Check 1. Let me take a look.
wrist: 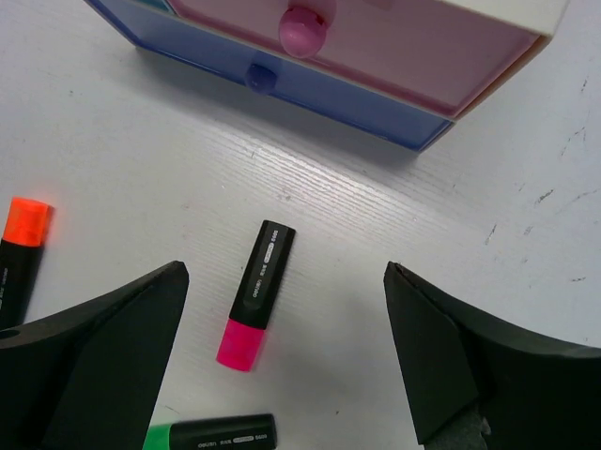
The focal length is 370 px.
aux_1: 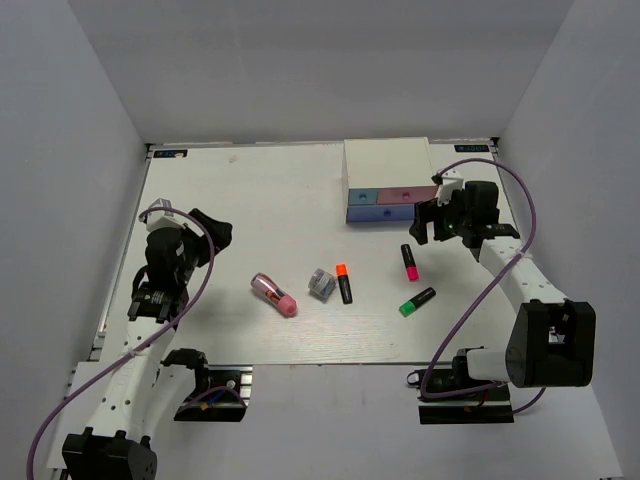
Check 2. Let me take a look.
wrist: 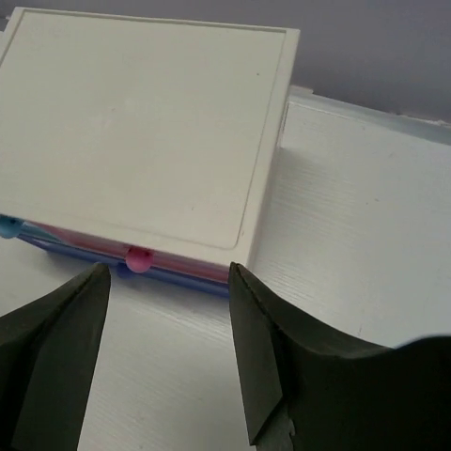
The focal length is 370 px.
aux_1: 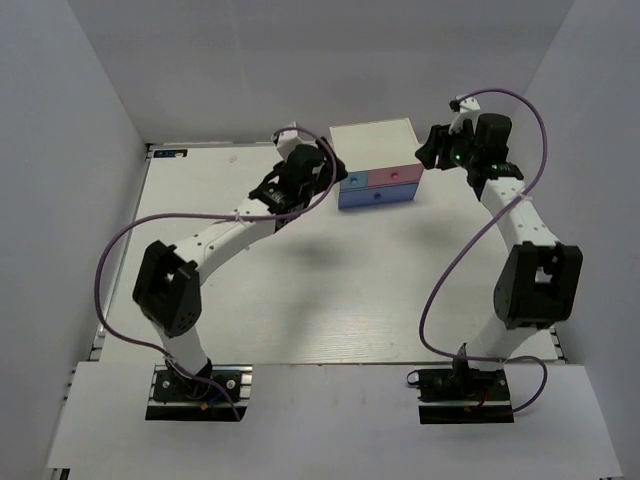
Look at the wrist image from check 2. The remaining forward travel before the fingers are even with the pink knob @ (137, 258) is 6.3 centimeters.
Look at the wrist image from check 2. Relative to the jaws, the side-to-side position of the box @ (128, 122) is 3.2 centimeters to the left.
